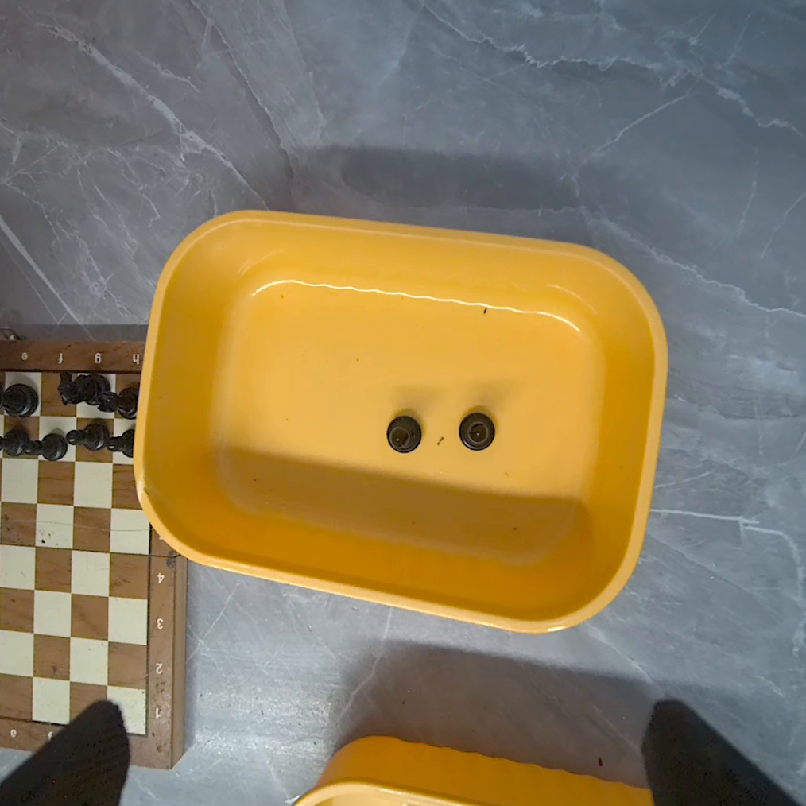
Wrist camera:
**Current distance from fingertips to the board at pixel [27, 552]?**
Close to 32.8 cm.

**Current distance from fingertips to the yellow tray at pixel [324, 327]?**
Close to 24.9 cm.

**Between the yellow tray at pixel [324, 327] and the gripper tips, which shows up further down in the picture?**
The gripper tips are further down in the picture.

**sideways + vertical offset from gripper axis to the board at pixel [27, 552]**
Move 21.9 cm left and 13.1 cm down.

